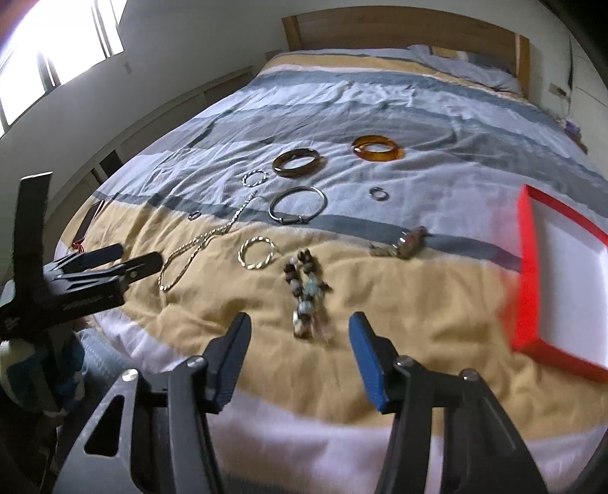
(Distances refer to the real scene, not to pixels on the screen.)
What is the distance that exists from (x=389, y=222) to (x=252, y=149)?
11.98 inches

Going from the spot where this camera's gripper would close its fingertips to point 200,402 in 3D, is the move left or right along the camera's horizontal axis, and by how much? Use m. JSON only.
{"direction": "left", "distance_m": 0.032}

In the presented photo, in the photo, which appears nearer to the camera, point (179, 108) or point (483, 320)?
point (483, 320)

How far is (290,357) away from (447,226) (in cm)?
20.5

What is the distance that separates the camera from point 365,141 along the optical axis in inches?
13.58

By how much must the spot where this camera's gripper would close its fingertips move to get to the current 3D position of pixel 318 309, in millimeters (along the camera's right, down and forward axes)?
(13, 7, 56)

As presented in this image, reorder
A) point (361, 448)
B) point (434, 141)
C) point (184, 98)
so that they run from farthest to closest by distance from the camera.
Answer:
point (184, 98) → point (434, 141) → point (361, 448)

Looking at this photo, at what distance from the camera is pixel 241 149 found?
1.347ft

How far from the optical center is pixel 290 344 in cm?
16.6

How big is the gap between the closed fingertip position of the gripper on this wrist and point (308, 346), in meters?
0.044

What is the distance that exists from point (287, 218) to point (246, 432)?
8.69 inches

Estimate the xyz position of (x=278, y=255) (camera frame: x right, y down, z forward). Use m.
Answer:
(-0.023, -0.001, 0.236)

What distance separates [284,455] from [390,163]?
35.2 centimetres

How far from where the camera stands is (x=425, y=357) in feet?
0.451

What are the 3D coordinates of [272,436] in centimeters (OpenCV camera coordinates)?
(-1.9, 12.0, 12.1)

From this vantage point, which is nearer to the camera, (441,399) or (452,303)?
(441,399)

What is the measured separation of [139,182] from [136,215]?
0.175 meters

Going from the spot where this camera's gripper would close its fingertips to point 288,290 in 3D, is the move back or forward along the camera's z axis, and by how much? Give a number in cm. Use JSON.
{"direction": "forward", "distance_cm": 7.5}

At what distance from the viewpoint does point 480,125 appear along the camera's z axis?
36.7 cm

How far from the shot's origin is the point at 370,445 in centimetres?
10.9

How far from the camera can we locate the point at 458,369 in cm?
12.9

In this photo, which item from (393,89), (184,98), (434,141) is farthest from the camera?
(184,98)

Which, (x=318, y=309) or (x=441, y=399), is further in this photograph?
(x=318, y=309)

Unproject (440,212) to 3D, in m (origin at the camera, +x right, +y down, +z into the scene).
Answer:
(0.161, -0.050, 0.231)

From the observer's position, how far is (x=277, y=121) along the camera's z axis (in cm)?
48.8

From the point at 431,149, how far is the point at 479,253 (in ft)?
0.714

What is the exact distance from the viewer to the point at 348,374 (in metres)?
0.143
